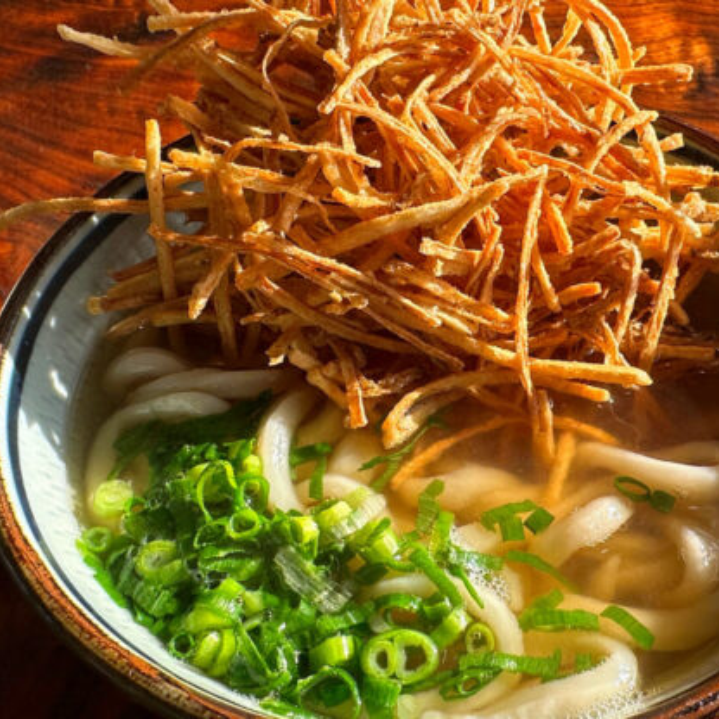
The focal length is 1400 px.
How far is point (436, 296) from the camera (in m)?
0.29
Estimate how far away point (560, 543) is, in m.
0.29
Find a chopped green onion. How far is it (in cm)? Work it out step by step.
Position in the image: (559, 619)
Endpoints: (519, 619), (597, 619)
Apparent size = 597 − 519 = 78 px
Actual size ≈ 1.6 cm
Depth = focal length × actual size ÷ apparent size = 1400 × 1.6 ÷ 78 = 28.7 cm
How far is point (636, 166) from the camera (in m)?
0.31
